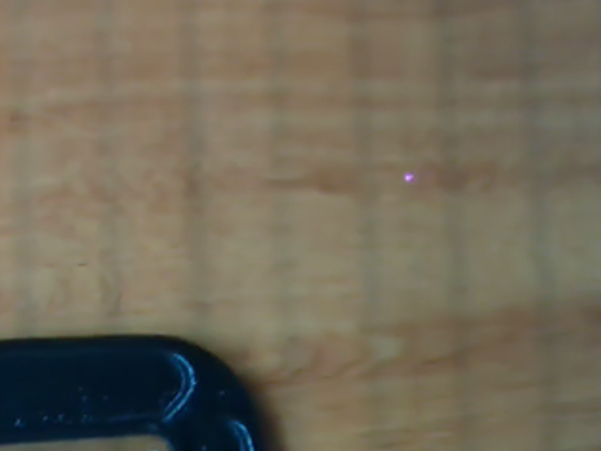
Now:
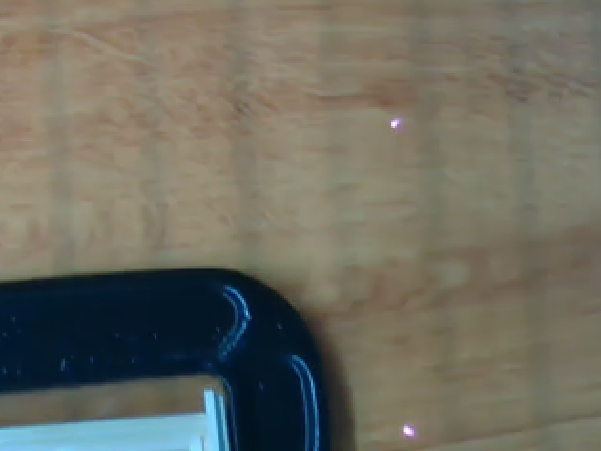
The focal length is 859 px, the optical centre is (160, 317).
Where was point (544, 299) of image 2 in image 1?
[472, 373]
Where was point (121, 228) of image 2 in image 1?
[79, 294]
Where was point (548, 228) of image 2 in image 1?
[477, 307]
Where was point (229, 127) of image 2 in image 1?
[183, 203]
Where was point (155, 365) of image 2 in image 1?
[104, 426]
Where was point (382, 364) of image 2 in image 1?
[318, 429]
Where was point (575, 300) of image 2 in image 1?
[500, 376]
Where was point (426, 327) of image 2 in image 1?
[361, 397]
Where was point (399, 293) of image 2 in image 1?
[337, 364]
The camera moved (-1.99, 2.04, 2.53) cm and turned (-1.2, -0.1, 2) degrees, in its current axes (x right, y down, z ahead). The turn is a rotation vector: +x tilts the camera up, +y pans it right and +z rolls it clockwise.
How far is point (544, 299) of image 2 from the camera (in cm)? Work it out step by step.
Match in image 1: (472, 373)
Lens distortion: small
Corrected for the turn = (472, 373) rotated by (1.2, 0.1, -2) degrees = (475, 344)
Disparity in x = 475 − 544 = -69 px
Pixels from centre = 475 − 160 = 315 px
Depth = (focal length × move right − pixels from centre × move ahead) / disparity = (859 × (-1.99) − 315 × 2.53) / (-69) = (-1709.41 − 796.95) / (-69) = -2506.36 / (-69) = 36.3 cm
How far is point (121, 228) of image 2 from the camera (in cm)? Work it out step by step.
Match in image 1: (79, 294)
Lens distortion: small
Corrected for the turn = (79, 294) rotated by (1.2, 0.1, -2) degrees = (79, 279)
Disparity in y = 279 − 228 = 51 px
Pixels from centre = 279 − 317 = -38 px
Depth = (focal length × move down − pixels from centre × move ahead) / disparity = (859 × 2.04 − (-38) × 2.53) / 51 = (1752.36 − (-96.14)) / 51 = 1848.5 / 51 = 36.2 cm
